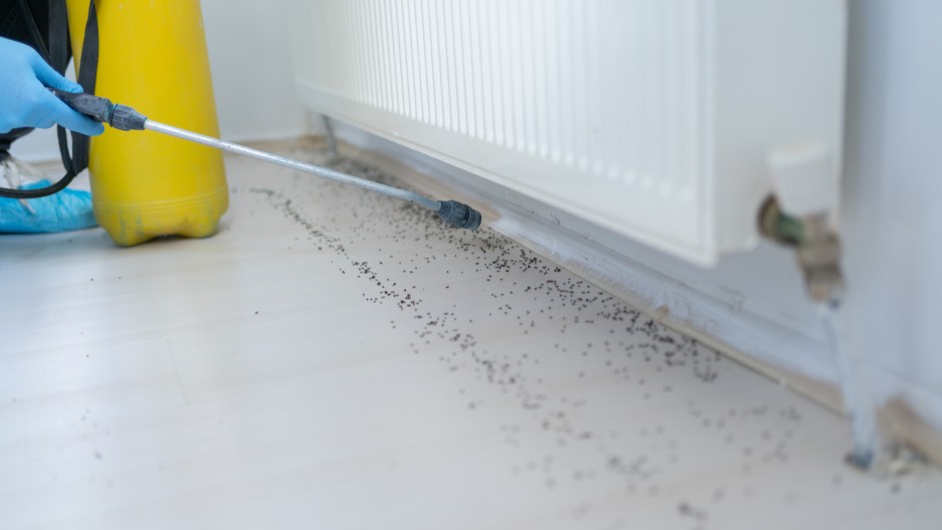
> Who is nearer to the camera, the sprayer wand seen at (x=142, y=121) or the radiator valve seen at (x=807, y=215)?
the radiator valve
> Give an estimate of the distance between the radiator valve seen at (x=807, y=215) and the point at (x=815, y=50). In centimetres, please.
12.2 centimetres
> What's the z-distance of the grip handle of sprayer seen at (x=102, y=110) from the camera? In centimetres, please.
134.2 centimetres
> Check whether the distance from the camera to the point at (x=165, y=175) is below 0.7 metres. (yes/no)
no
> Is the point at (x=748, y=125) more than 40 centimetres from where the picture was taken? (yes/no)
yes
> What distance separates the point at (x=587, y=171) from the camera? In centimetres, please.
107.0 centimetres
